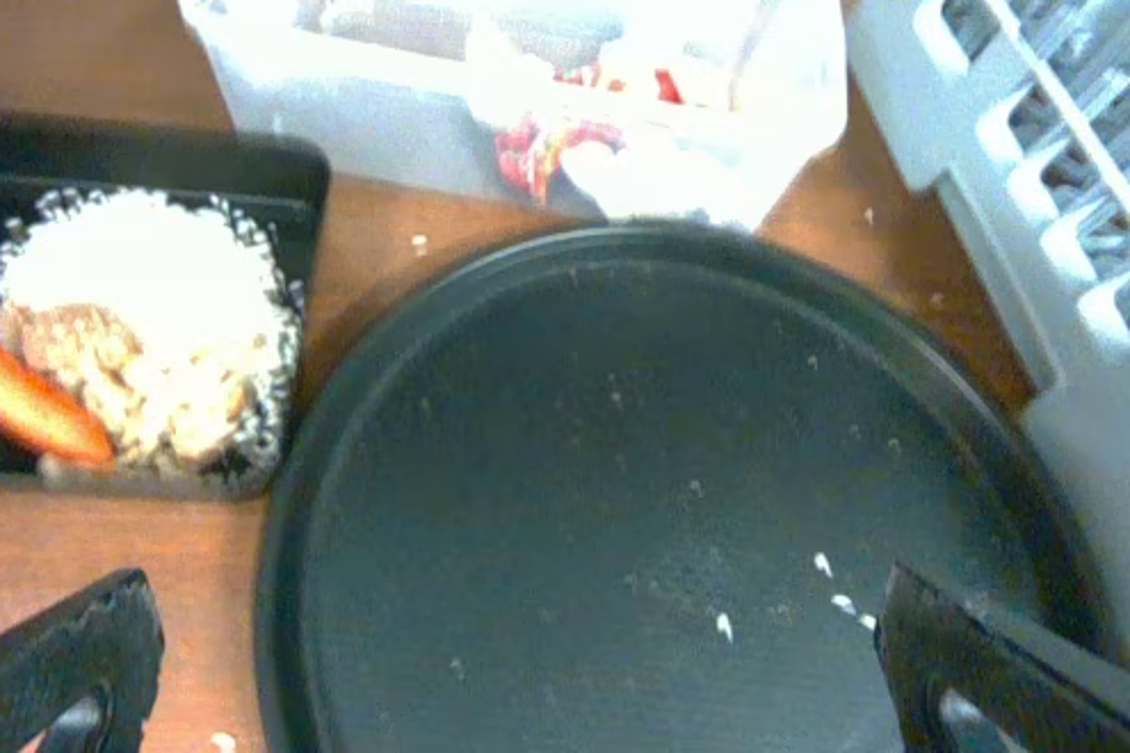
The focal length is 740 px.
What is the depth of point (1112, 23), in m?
0.514
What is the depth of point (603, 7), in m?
0.473
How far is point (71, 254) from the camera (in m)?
0.359
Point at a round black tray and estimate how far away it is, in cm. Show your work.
Location: (660, 500)
Edge pixels: (277, 488), (1055, 488)
Size in pixels = 1055 − 277 = 778 px
Actual size ≈ 35.9 cm
Depth = focal length × actual size / size in pixels = 740 × 35.9 / 778 = 34.1 cm
